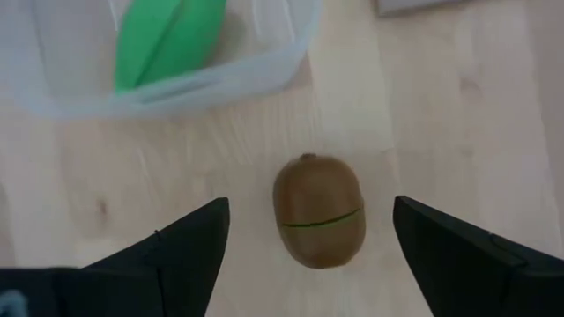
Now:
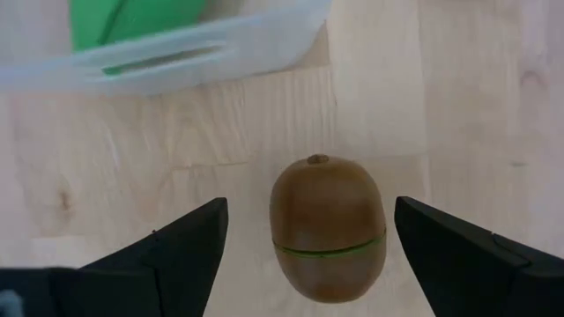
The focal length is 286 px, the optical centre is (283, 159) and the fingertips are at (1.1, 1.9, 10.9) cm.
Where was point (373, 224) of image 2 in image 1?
[351, 199]
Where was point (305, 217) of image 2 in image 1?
[300, 200]
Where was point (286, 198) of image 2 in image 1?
[284, 187]
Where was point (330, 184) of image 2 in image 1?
[319, 174]
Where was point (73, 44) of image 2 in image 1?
[115, 84]
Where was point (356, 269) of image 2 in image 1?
[341, 233]
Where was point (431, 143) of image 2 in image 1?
[396, 140]
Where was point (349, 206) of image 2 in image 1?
[334, 189]
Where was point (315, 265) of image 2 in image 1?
[311, 235]
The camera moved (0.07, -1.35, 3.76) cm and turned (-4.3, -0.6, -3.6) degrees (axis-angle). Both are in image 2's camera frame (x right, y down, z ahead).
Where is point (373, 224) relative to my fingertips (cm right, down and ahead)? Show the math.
In image 1: (351, 199)
Lens distortion: small
Without the rotation = (351, 199) rotated by (4.3, 0.6, 3.6) degrees = (352, 182)
Disparity in y = 182 − 224 = -42 px
Pixels from centre = 182 − 159 = 23 px
Depth = (focal length × move down − pixels from centre × move ahead) ÷ disparity = (286 × (-1.35) − 23 × 3.76) ÷ (-42) = (-386.1 − 86.48) ÷ (-42) = -472.58 ÷ (-42) = 11.3 cm
Right of the camera = (x − centre x) × depth ÷ focal length = (373 − 283) × 11.3 ÷ 286 = 3.6 cm
Down from the camera = (y − centre y) × depth ÷ focal length = (224 − 159) × 11.3 ÷ 286 = 2.6 cm
From the fingertips = (right, down, depth) − fingertips = (3.6, 2.6, 11.3) − (1.1, 1.9, 10.9) = (2.5, 0.7, 0.4) cm
If I closed now, would that point be between the fingertips? maybe
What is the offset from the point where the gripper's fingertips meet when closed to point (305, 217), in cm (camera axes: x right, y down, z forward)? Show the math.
In image 1: (300, 200)
Lens distortion: small
Without the rotation = (300, 200) rotated by (4.3, 0.6, 3.6) degrees = (301, 179)
Disparity in y = 179 − 217 = -38 px
Pixels from centre = 179 − 159 = 20 px
Depth = (focal length × move down − pixels from centre × move ahead) ÷ disparity = (286 × (-1.35) − 20 × 3.76) ÷ (-38) = (-386.1 − 75.2) ÷ (-38) = -461.3 ÷ (-38) = 12.1 cm
Right of the camera = (x − centre x) × depth ÷ focal length = (305 − 283) × 12.1 ÷ 286 = 0.9 cm
Down from the camera = (y − centre y) × depth ÷ focal length = (217 − 159) × 12.1 ÷ 286 = 2.5 cm
From the fingertips = (right, down, depth) − fingertips = (0.9, 2.5, 12.1) − (1.1, 1.9, 10.9) = (-0.2, 0.6, 1.2) cm
If I closed now, would that point be between the fingertips? maybe
